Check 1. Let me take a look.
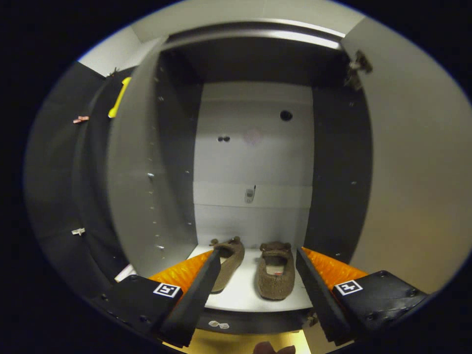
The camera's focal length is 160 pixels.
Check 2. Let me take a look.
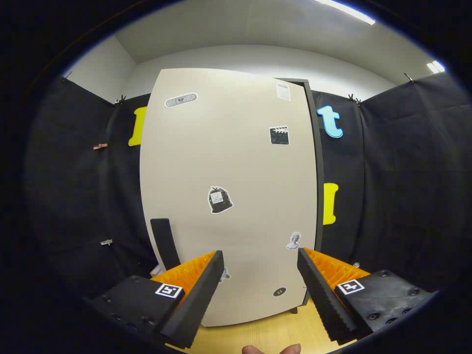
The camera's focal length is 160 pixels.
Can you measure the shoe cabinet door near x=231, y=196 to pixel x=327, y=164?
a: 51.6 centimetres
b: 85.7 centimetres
b
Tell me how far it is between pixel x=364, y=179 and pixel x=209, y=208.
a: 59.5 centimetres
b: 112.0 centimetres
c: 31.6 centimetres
b
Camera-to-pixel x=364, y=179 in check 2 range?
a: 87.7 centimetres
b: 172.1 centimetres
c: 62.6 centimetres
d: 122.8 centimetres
a
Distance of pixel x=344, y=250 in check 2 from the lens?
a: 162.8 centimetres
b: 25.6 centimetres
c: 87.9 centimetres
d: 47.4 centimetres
c
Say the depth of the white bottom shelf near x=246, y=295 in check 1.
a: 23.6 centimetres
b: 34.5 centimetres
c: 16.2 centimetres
a
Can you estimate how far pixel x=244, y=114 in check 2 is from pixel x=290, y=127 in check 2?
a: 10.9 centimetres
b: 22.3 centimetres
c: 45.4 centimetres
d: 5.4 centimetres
a
